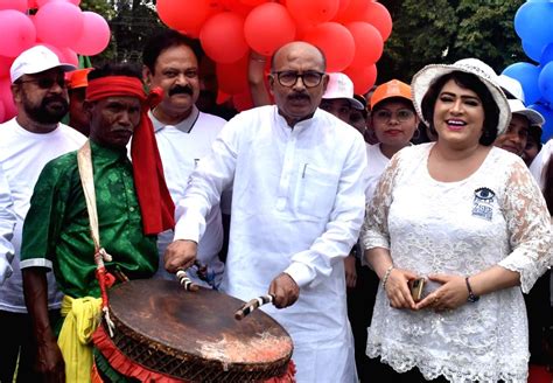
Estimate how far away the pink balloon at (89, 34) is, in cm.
518.8
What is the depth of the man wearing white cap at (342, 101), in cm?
447.3
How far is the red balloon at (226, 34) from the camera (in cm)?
415.6
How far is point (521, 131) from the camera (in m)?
4.312
